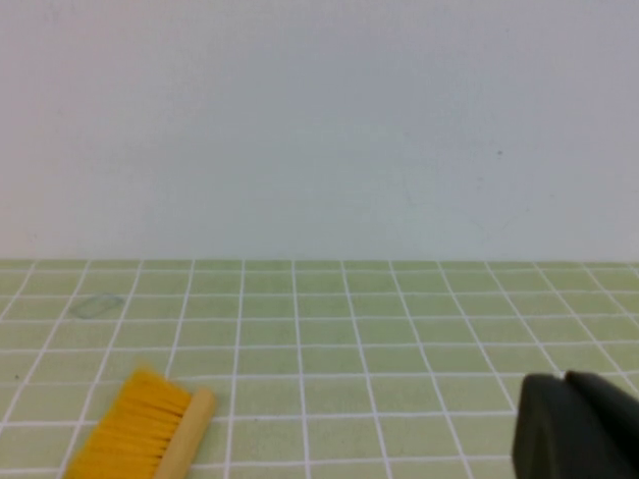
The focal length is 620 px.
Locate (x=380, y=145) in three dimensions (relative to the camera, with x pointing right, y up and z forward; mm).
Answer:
(56, 87, 569)

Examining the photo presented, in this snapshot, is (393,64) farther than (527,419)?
Yes

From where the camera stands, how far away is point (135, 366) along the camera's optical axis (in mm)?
465

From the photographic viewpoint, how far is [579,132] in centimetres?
58.0

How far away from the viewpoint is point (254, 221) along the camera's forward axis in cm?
59.7

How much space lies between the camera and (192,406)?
41.9 cm

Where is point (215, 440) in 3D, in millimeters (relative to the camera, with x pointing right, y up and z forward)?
(-68, -131, 401)

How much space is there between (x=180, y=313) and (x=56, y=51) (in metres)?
0.235

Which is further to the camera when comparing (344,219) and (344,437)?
(344,219)

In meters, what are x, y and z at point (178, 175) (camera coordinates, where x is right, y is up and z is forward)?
(-0.128, 0.058, 0.567)

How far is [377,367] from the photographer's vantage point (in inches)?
18.93

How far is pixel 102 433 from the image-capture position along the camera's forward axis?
393 millimetres

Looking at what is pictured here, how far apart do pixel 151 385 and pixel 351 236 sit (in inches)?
10.04

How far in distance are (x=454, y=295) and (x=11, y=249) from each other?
1.376 ft

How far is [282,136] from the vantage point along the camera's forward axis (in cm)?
55.7

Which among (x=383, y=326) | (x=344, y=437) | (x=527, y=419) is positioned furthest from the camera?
(x=383, y=326)

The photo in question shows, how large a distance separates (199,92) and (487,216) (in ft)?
0.984

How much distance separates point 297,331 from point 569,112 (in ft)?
1.039

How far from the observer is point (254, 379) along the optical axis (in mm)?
458

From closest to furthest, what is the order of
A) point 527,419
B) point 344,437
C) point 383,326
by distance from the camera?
point 527,419 → point 344,437 → point 383,326

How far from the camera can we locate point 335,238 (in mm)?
614

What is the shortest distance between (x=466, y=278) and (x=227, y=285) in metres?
0.236

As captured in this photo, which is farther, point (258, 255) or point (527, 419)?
point (258, 255)
